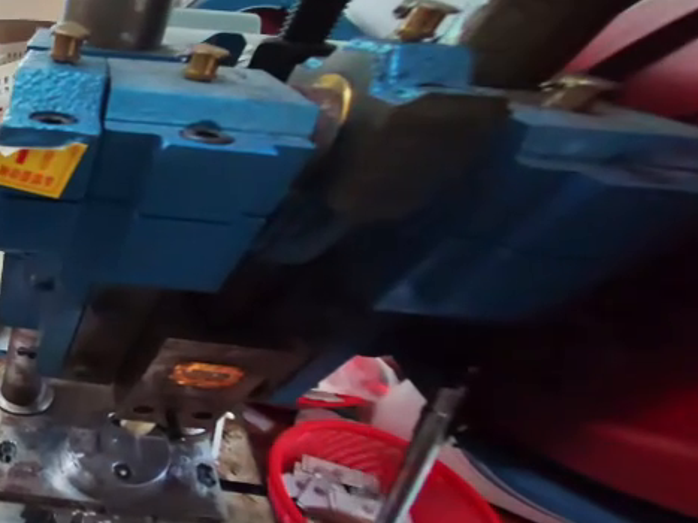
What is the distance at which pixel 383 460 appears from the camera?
596 millimetres

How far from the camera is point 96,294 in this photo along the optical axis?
7.89 inches

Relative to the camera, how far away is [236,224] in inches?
5.71

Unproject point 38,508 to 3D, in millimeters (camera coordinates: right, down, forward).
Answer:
(-188, 252, 297)

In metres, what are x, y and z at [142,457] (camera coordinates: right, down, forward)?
(-0.114, 0.187, 0.324)

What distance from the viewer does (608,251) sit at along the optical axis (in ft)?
0.627

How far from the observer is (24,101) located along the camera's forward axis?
4.17 inches

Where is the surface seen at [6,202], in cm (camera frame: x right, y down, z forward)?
(-7.8, -2.4, 10.9)

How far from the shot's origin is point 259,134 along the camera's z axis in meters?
0.135

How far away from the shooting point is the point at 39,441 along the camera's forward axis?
328mm

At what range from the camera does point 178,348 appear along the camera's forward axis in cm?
20.5

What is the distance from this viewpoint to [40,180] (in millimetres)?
106
